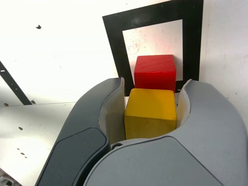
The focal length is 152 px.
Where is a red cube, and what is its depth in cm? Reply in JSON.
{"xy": [155, 72], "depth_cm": 14.2}
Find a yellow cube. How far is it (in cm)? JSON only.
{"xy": [150, 112], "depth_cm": 11.6}
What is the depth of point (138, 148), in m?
0.06
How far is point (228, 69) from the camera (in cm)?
16.6
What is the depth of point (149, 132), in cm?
11.8
